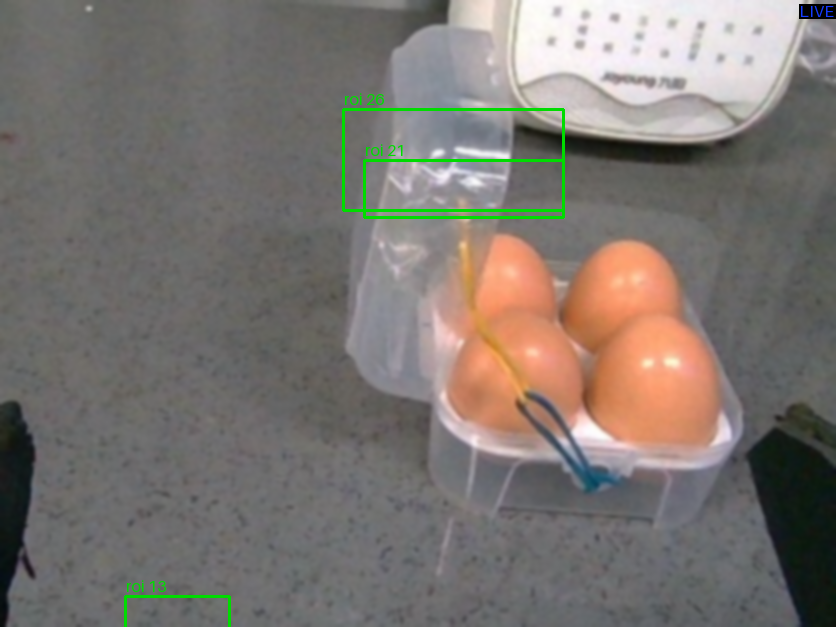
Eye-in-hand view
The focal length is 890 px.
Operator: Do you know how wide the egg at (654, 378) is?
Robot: about 0.039 m
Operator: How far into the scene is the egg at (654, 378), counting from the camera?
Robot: about 0.274 m
